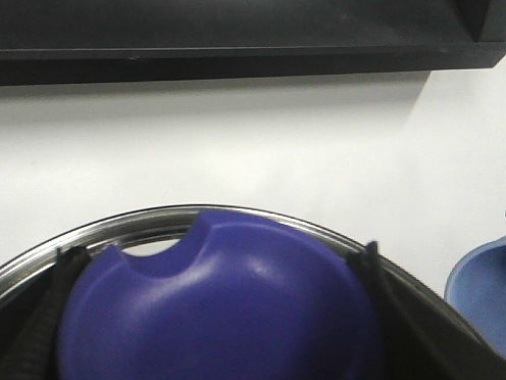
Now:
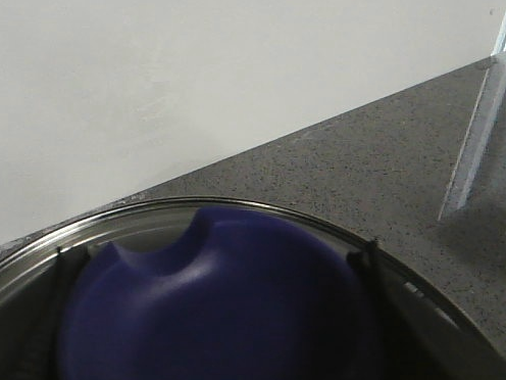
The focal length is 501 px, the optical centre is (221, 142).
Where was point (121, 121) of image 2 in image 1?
hidden
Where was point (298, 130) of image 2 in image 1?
hidden
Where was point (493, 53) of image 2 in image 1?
out of view
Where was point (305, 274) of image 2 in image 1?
moved
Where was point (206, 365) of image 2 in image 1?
moved
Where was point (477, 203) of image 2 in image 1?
out of view
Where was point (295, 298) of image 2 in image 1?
moved
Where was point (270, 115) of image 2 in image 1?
hidden
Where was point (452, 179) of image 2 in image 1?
out of view
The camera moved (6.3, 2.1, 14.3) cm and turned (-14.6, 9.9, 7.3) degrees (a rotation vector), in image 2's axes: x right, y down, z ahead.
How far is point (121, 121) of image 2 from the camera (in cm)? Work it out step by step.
Match in image 1: hidden, so can't triangulate
Depth by eye ≈ 39.4 cm
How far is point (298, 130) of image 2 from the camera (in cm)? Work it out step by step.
Match in image 1: hidden, so can't triangulate
Depth by eye ≈ 52.2 cm
